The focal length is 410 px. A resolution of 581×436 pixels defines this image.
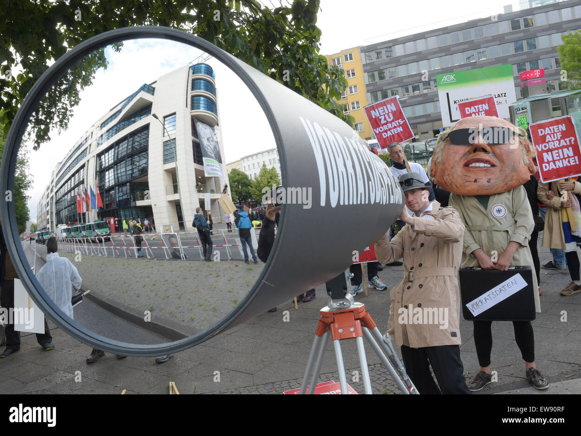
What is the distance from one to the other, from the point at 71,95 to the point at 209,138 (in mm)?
639

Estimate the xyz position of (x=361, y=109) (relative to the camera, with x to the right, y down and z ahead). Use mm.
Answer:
(8645, -13358, 49926)

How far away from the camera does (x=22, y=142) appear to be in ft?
4.67

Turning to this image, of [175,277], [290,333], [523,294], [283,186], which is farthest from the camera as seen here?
[290,333]

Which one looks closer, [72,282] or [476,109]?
[72,282]

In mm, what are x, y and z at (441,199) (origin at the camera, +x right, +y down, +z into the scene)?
(1782, -222, 4829)

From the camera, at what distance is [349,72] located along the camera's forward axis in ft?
161

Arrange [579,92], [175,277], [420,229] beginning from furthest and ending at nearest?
[579,92] → [420,229] → [175,277]

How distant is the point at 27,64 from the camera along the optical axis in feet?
11.6

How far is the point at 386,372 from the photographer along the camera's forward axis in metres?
3.46

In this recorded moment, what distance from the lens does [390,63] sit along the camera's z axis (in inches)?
1883

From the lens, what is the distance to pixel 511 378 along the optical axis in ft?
10.4

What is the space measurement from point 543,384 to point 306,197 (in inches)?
117

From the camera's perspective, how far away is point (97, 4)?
3728 mm

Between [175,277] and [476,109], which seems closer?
[175,277]

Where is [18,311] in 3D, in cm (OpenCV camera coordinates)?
(-292, 101, 434)

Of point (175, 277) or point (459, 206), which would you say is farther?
point (459, 206)

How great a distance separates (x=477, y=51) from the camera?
45.8 meters

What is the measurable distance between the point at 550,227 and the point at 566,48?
3464cm

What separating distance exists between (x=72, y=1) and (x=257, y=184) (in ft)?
11.1

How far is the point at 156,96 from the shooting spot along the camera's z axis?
4.01 ft

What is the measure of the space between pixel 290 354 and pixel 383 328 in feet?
3.75
